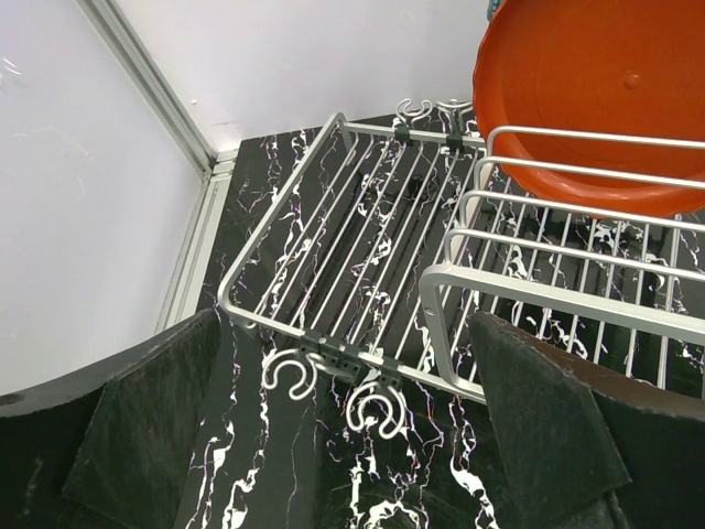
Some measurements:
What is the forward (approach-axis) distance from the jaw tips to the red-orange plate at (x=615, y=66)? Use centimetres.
About 16.6 centimetres.
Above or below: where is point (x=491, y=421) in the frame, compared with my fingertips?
Below.
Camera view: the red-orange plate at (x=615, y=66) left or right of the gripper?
Right.
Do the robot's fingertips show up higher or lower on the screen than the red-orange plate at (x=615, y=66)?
Lower.
